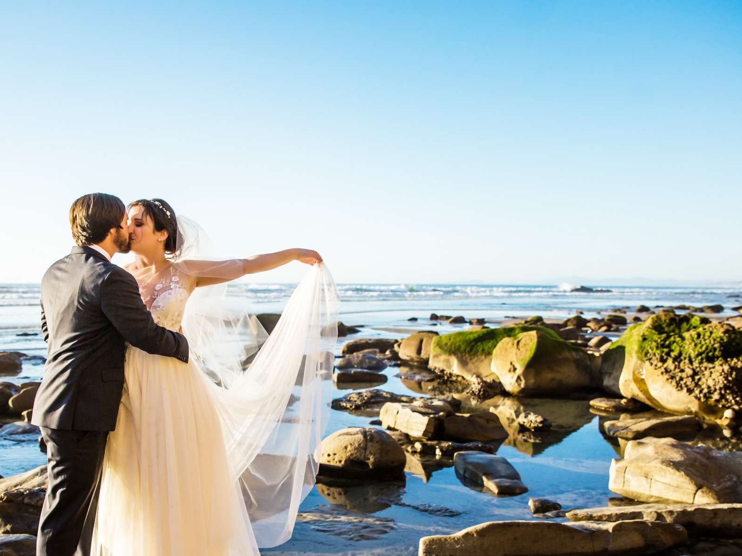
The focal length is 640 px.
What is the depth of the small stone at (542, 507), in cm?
700.8
